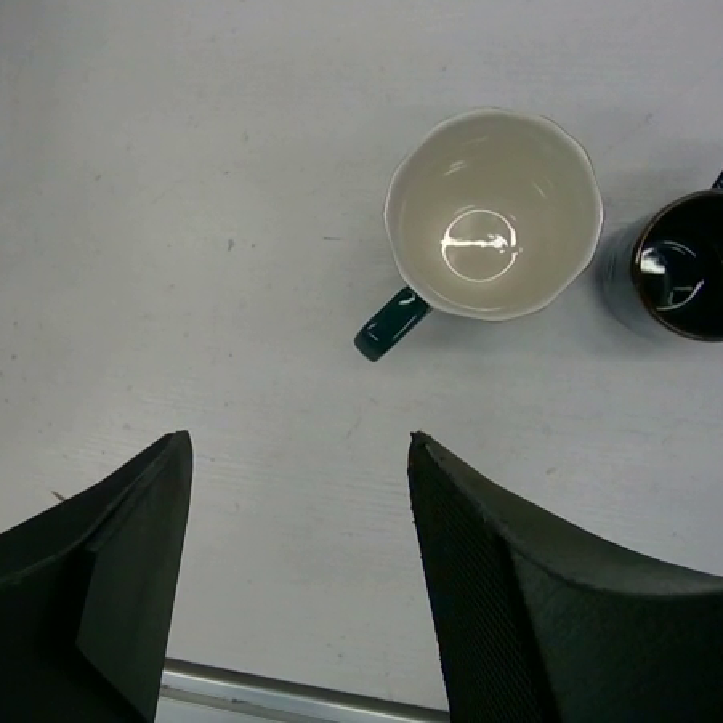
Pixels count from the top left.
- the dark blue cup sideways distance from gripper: 20.4 cm to the right
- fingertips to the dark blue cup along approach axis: 14.5 cm
